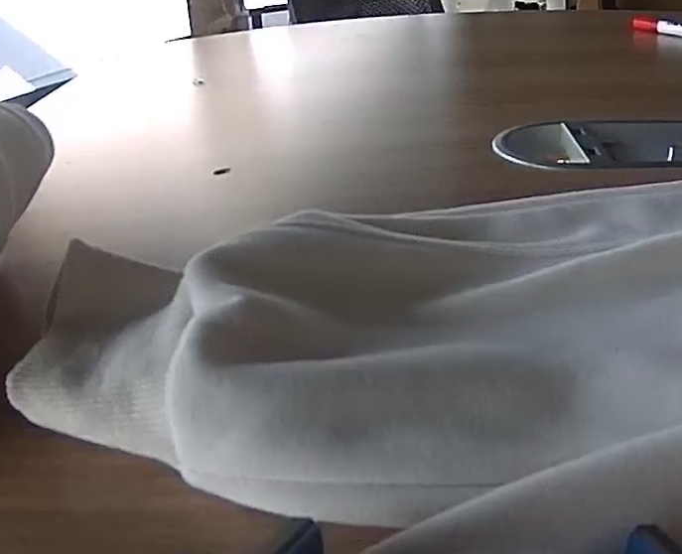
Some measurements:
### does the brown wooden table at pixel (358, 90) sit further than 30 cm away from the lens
yep

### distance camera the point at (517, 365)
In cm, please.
22.4 cm

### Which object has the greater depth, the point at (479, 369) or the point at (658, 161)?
the point at (658, 161)

